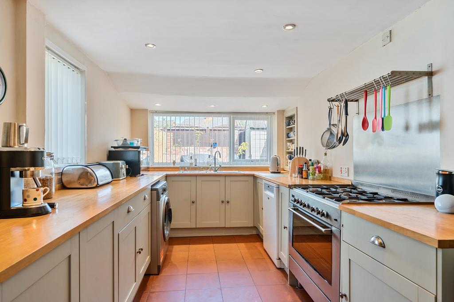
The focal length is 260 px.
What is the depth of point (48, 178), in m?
1.60
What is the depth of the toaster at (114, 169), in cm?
272.7
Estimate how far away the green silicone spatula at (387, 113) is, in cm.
179.3
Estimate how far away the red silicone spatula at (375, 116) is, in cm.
191.6
